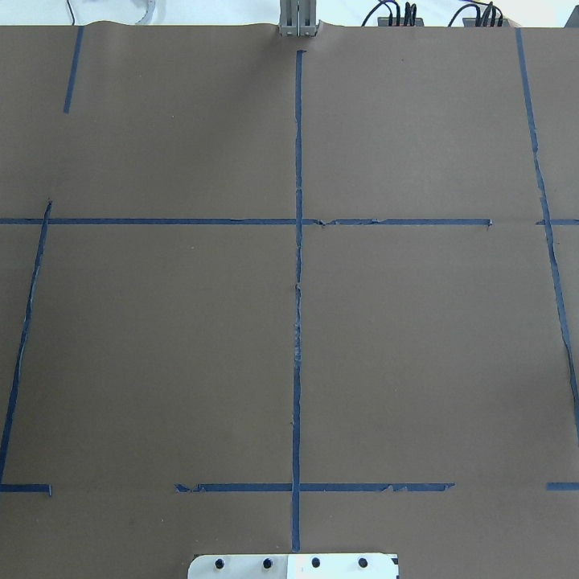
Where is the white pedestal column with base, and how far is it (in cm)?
(251, 565), 71.0 cm
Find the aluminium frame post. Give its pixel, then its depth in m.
(297, 18), 0.990 m
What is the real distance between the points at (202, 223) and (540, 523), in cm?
64.8
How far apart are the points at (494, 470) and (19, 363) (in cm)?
68.8
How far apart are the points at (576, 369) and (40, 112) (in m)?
0.963
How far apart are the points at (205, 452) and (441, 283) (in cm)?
42.6
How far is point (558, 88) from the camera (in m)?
0.990
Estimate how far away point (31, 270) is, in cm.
86.1
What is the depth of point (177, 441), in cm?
77.6
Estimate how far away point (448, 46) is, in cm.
102.7
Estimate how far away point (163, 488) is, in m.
0.757
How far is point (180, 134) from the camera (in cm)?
94.9
